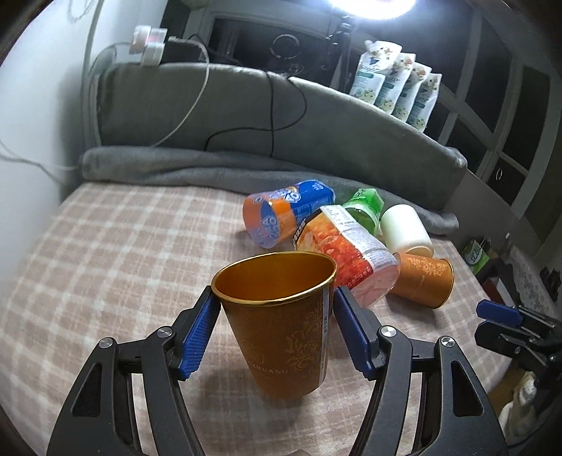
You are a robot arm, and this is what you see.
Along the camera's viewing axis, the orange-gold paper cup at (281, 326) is 8.8 centimeters out.
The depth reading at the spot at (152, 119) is 28.1 centimeters.
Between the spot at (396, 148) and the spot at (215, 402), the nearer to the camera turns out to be the spot at (215, 402).
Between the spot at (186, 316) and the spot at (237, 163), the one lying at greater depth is the spot at (237, 163).
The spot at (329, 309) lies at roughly 10.2 centimeters from the camera.
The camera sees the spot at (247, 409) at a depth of 12.2 centimeters.
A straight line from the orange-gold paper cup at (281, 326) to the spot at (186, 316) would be 4.3 centimeters long.
